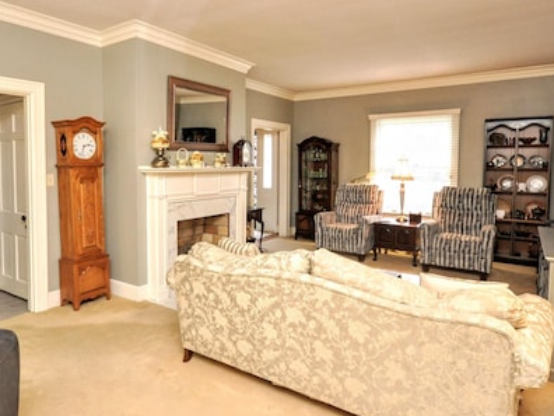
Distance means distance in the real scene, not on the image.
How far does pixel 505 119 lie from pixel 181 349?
517 cm

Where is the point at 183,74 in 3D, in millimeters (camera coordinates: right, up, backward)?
(-1000, 1422, -4242)

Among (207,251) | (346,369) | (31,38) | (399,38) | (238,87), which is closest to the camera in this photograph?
(346,369)

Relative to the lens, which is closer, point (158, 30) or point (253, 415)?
point (253, 415)

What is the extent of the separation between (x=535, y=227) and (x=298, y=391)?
190 inches

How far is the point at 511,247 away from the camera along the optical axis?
6011 millimetres

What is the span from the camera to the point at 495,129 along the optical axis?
5919mm

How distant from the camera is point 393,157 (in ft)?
22.4

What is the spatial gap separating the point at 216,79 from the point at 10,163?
2.37 meters

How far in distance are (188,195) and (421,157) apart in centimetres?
396

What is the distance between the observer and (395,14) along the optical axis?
355 centimetres

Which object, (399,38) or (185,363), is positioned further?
(399,38)

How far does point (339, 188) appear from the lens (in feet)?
21.4

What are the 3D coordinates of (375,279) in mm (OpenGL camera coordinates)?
(476, -346, -2137)

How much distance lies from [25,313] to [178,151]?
2.09 m

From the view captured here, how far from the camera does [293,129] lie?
7.51 m

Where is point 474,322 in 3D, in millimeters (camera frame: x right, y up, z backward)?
(817, -473, -1865)

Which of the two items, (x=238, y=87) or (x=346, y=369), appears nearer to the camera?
(x=346, y=369)

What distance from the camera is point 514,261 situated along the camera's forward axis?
19.6 feet

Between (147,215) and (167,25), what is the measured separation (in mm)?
1799

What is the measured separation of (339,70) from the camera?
5647 mm

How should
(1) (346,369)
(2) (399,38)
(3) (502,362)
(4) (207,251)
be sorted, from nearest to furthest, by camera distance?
(3) (502,362)
(1) (346,369)
(4) (207,251)
(2) (399,38)

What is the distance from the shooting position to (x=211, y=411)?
2371 millimetres
